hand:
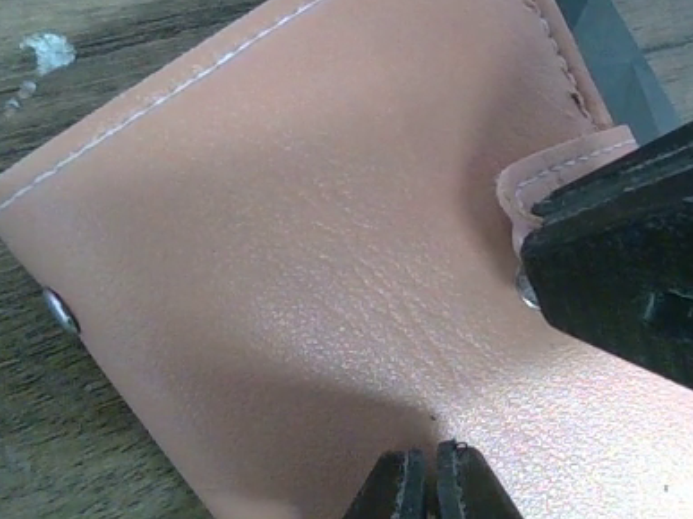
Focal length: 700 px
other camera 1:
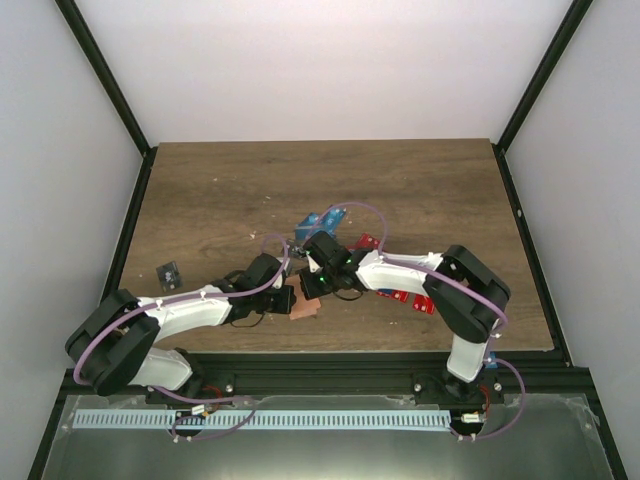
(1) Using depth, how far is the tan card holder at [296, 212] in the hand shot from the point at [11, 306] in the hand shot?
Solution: 3.9 cm
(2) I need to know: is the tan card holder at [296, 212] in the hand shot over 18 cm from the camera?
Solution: No
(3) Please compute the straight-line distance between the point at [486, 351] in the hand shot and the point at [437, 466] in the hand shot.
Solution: 1.8 cm
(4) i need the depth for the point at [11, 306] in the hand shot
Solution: 9.5 cm
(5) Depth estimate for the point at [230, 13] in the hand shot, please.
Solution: 10.3 cm
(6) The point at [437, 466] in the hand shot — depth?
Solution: 8.6 cm
